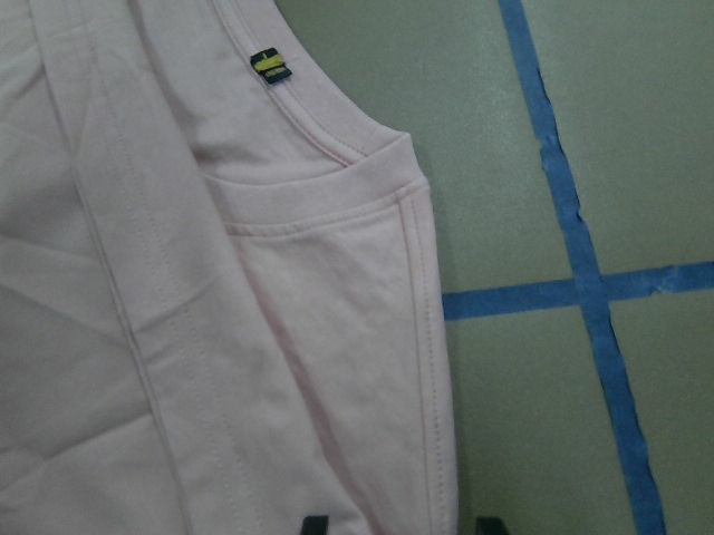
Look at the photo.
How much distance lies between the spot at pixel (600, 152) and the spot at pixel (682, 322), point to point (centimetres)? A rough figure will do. 7 cm
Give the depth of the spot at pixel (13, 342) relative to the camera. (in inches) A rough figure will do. 7 in
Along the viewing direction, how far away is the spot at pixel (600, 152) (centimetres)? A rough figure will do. 20 cm
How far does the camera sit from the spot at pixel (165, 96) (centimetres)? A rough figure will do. 21 cm
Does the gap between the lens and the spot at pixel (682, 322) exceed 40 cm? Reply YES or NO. NO
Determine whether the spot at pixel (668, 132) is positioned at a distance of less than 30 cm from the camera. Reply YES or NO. YES
